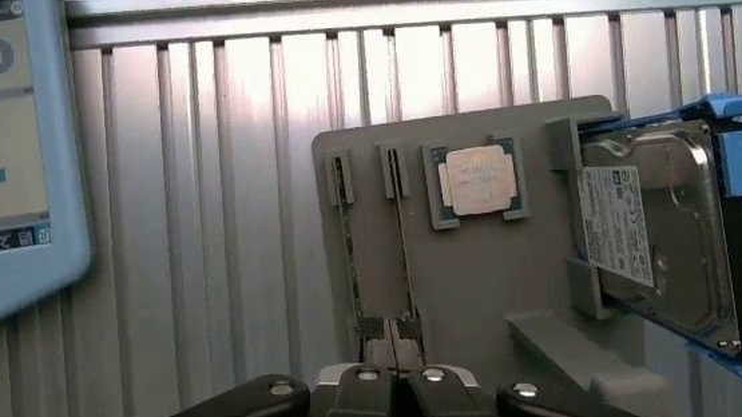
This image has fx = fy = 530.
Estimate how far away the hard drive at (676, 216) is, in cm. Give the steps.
True size: about 10.0 cm
Endpoints: (674, 120), (680, 334)
Apparent size = sqrt((680 - 674)^2 + (334 - 120)^2) = 214 px
Distance from the camera = focal length * true size / apparent size = 530 * 10.0 / 214 = 24.8 cm
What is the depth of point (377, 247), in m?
0.36
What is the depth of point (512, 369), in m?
0.35
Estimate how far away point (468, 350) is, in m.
0.35
